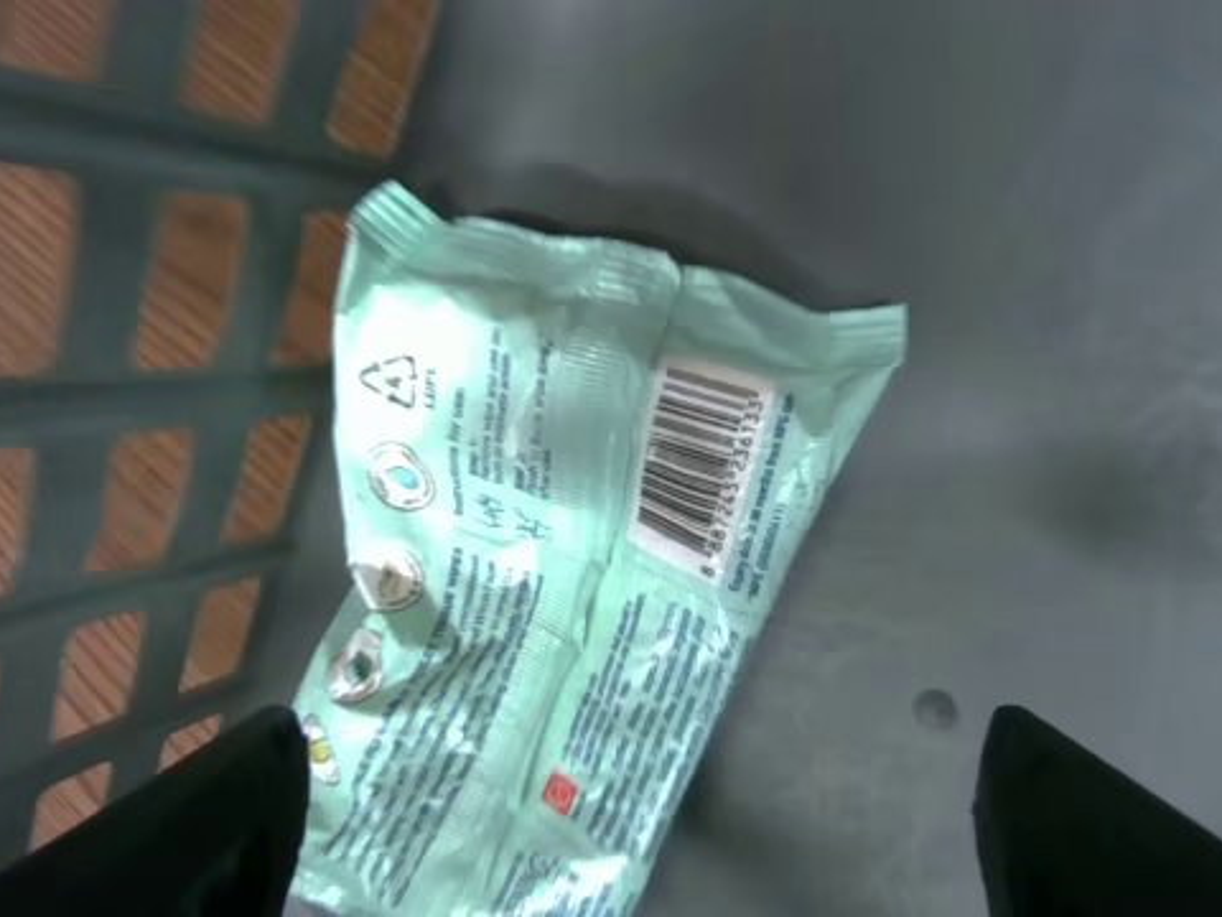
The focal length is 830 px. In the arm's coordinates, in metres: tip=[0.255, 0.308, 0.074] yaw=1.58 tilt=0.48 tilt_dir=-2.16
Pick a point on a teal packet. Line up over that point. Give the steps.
Teal packet: pixel (607, 408)
Going straight down, the gripper lands at: (709, 648)
Gap right in the image: about -0.016 m
Gap up in the image: about 0.036 m
Image right, in the arm's axes = (cos(yaw), sin(yaw)) = (cos(1.58), sin(1.58)) = (-0.009, 1.000)
Image up, in the arm's axes = (-sin(yaw), cos(yaw)) = (-1.000, -0.009)
Move = gap right * image right + gap up * image up = -0.016 * (-0.009, 1.000) + 0.036 * (-1.000, -0.009) = (-0.036, -0.016) m
New position = tip + move = (0.255, 0.308) + (-0.036, -0.016) = (0.219, 0.292) m
Length of the move = sqrt((-0.036)^2 + (-0.016)^2) = 0.039 m
Lined up before moving (within 0.02 m)? 0.039 >= 0.02, so no
